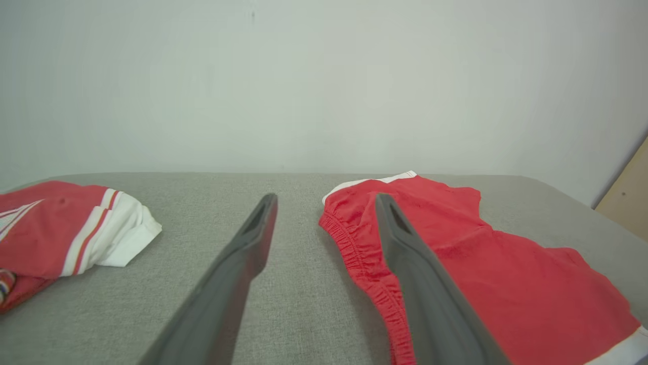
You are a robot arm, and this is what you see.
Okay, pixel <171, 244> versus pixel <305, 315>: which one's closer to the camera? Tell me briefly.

Pixel <305, 315>, I think.

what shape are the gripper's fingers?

they're long and narrow with rounded tips.

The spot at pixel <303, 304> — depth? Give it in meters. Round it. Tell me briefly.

0.21 m or so.

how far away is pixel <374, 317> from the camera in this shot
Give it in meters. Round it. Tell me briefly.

0.21 m, roughly.

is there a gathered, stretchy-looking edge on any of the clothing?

yes, there is

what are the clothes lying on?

a flat grey surface by a pale wall

